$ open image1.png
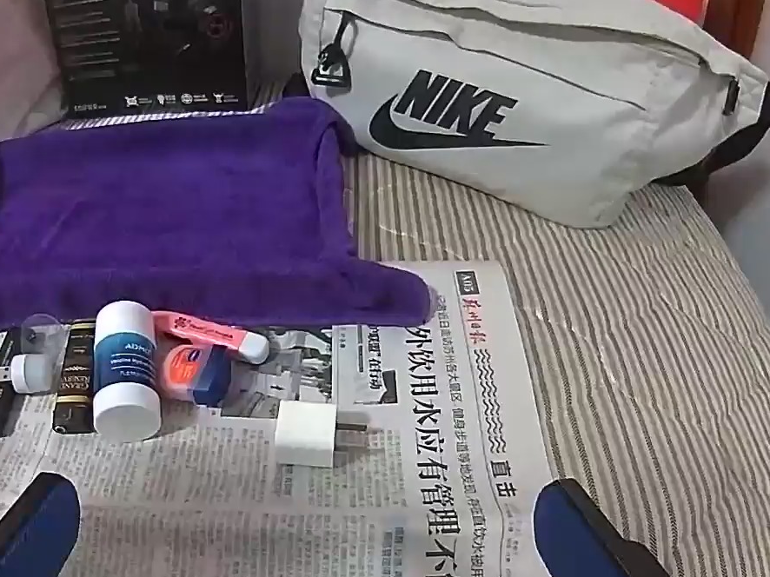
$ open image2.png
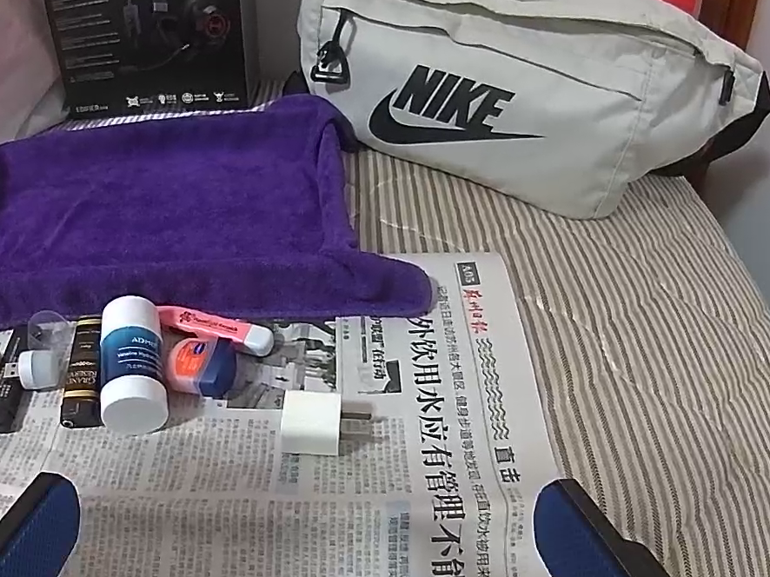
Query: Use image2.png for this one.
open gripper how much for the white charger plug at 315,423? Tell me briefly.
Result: In reality, the white charger plug at 315,423 is 3.1 centimetres wide.
